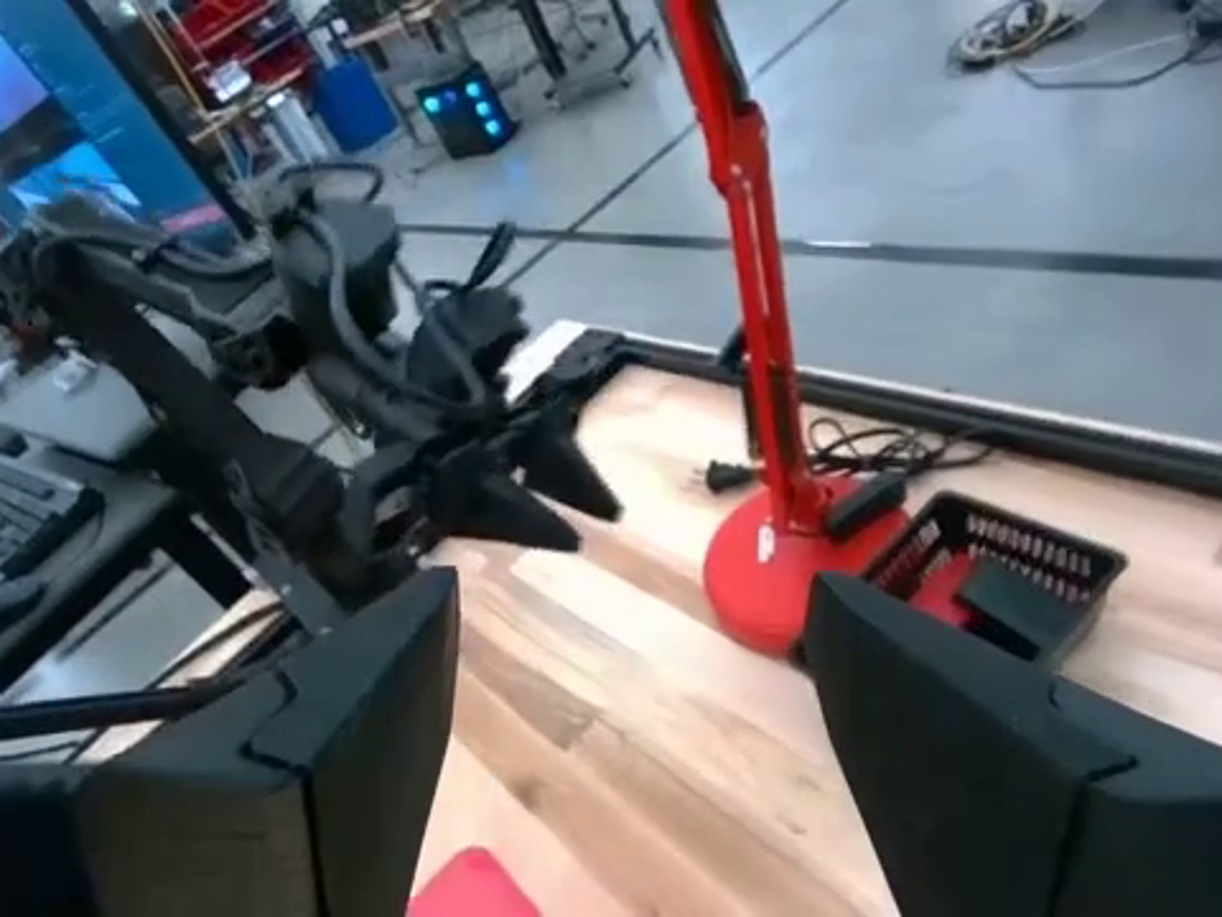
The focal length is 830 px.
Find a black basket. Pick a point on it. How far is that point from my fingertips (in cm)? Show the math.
Where the fingertips would meet: pixel (640, 603), depth ≈ 10.9 cm
Black basket: pixel (983, 569), depth ≈ 48.3 cm
Forward = object depth − fingertip depth = 48.3 − 10.9 = 37.4 cm
Right of the fingertips ≈ 23.9 cm
Down from the fingertips ≈ 4.4 cm
Distance = √(forward² + right² + down²) = √(37.4² + 23.9² + 4.4²) = 44.6 cm
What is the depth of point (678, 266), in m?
3.022
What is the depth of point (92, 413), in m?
1.161
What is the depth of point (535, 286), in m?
3.465
